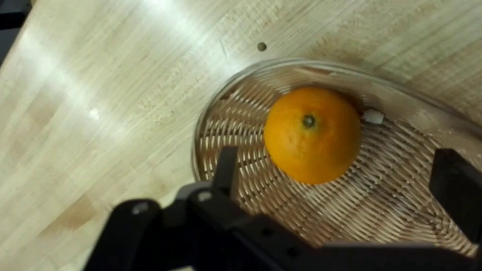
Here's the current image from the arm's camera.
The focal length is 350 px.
Operator: need width of the orange
I need it in cm.
Robot: 6 centimeters.
